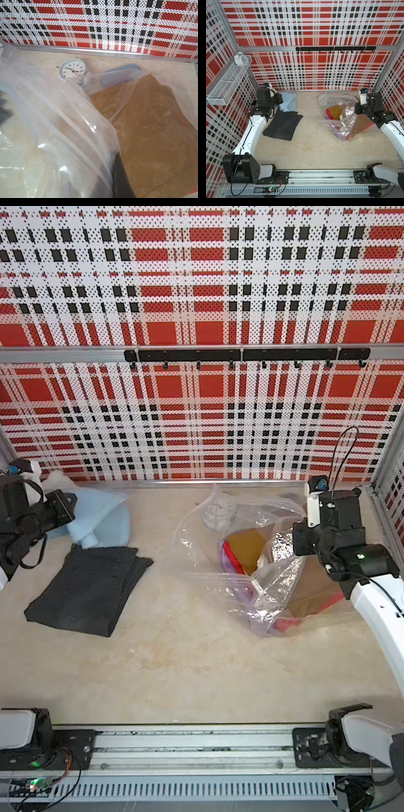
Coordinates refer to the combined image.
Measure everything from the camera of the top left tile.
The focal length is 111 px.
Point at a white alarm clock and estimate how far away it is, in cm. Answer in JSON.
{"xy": [73, 69], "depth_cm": 42.8}
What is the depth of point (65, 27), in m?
0.48
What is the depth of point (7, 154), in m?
0.34
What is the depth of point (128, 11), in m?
0.40
